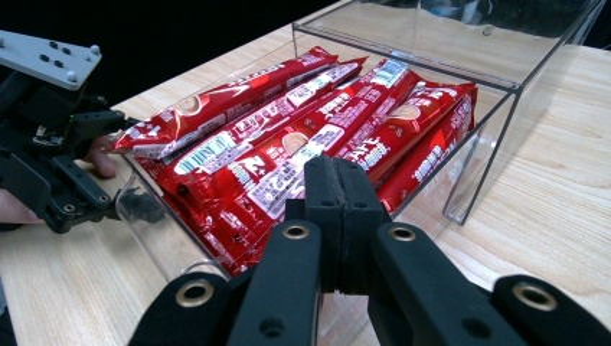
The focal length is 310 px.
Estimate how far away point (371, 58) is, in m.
0.201
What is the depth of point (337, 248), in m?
0.082
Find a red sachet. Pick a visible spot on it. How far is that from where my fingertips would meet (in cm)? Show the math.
Where the fingertips would meet: pixel (329, 191), depth ~ 11.2 cm
Red sachet: pixel (188, 120), depth ~ 16.0 cm
Forward = object depth - fingertip depth = 16.0 - 11.2 = 4.8 cm
Right of the fingertips ~ -6.9 cm
Down from the fingertips ~ -3.3 cm
Straight-line distance = sqrt(forward**2 + right**2 + down**2) = sqrt(4.8**2 + (-6.9)**2 + (-3.3)**2) = 9.0 cm
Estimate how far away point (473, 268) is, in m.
0.198
